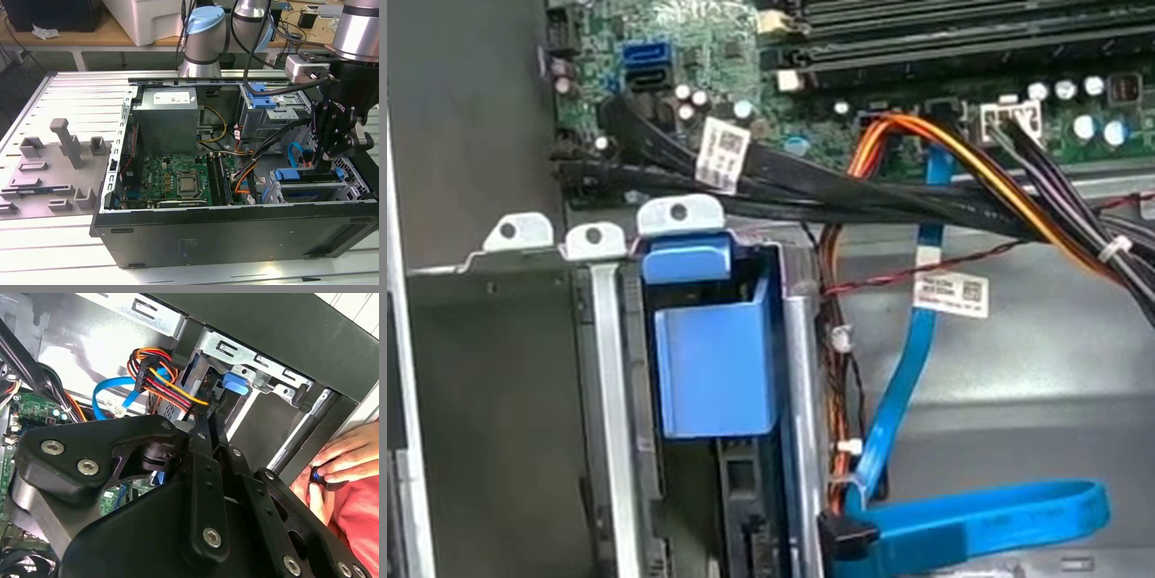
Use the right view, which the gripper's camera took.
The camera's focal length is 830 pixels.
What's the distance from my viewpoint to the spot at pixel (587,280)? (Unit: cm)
32.4

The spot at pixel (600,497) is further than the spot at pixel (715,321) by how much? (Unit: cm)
16.0

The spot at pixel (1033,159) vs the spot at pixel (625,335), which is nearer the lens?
spot at pixel (625,335)

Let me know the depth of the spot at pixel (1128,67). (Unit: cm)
28.5

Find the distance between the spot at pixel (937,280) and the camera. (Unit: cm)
25.6

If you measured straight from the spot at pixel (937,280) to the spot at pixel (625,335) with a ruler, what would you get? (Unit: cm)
11.8

